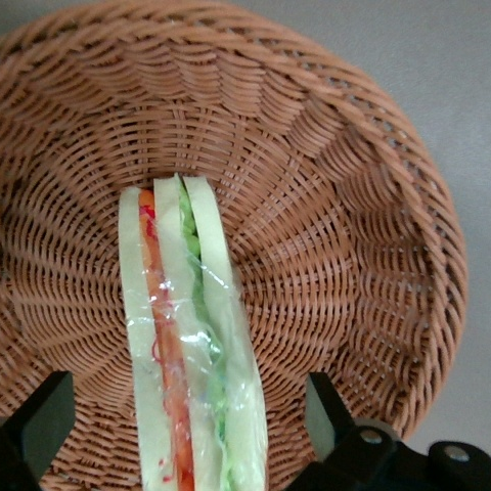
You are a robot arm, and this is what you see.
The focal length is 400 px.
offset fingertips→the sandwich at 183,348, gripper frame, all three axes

Left: 0.4 centimeters, up: 1.1 centimeters and forward: 0.4 centimeters

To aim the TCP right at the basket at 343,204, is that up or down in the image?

Up

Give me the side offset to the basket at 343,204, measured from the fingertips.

Right: 7.8 centimeters

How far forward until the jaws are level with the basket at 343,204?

6.4 centimeters

